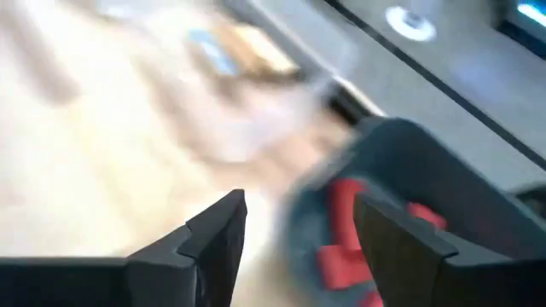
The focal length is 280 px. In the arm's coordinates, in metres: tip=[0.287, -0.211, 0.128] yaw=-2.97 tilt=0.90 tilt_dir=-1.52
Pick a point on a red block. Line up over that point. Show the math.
Red block: at (347, 187)
Spot straight below the gripper: (267, 262)
Error right in the picture ≈ 0.062 m
Error up in the picture ≈ 0.056 m
Picture right, in the arm's axes = (cos(yaw), sin(yaw)) = (cos(-2.97), sin(-2.97)) = (-0.985, -0.171)
Picture up, in the arm's axes = (-sin(yaw), cos(yaw)) = (0.171, -0.985)
Move = error right × picture right + error up × picture up = 0.062 × (-0.985, -0.171) + 0.056 × (0.171, -0.985) = (-0.051, -0.066) m
Goal = tip + move = (0.287, -0.211) + (-0.051, -0.066) = (0.236, -0.277) m
Length of the move = √((-0.051)² + (-0.066)²) = 0.083 m
Already lined up (within 0.02 m)? 0.083 ≥ 0.02, so no
